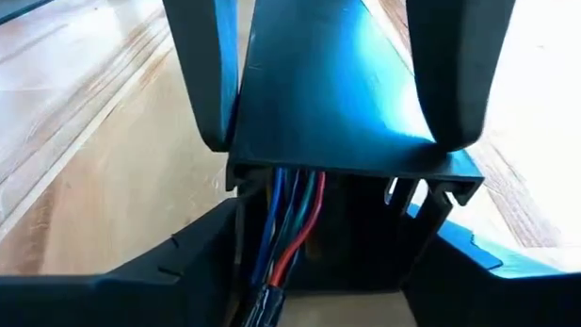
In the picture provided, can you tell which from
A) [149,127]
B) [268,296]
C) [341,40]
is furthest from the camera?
[149,127]

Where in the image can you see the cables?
(289,219)

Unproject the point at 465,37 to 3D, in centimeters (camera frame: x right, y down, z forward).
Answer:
(3.4, -2.4, 5.8)

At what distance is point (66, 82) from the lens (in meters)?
0.215

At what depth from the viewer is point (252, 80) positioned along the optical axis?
0.290ft

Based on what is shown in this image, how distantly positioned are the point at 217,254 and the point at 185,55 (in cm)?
4.7

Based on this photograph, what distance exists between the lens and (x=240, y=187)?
0.070 metres

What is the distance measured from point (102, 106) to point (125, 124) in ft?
0.097

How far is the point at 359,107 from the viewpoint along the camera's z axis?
0.269 feet

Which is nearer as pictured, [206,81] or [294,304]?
[206,81]

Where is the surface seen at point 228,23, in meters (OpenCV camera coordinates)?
(-0.013, -0.029, 0.064)

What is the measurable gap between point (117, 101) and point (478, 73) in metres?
0.201

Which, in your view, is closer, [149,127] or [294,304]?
[294,304]

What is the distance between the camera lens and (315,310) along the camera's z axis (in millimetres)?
102

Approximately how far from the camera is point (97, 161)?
16.1cm

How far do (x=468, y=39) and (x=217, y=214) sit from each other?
0.243 ft

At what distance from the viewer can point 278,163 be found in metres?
0.065

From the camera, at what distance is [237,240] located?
0.087 metres
